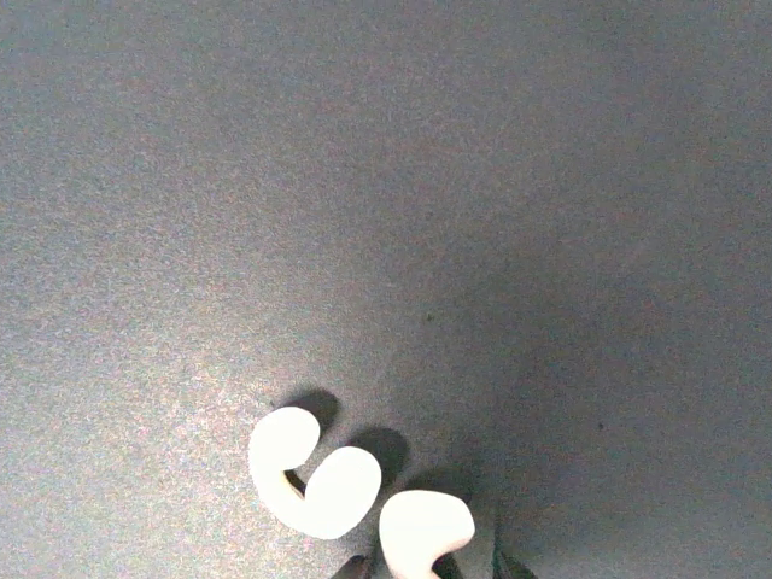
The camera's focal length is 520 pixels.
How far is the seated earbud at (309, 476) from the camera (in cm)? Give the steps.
Actual size ≈ 2.7 cm
Edges: (251, 437), (365, 514)
Size in pixels = √((365 - 251)² + (514 - 437)²) = 138 px
Depth = focal length × actual size / size in pixels = 520 × 2.7 / 138 = 10.2 cm
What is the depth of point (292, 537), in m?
0.112
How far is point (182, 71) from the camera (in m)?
0.107
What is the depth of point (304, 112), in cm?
10.7
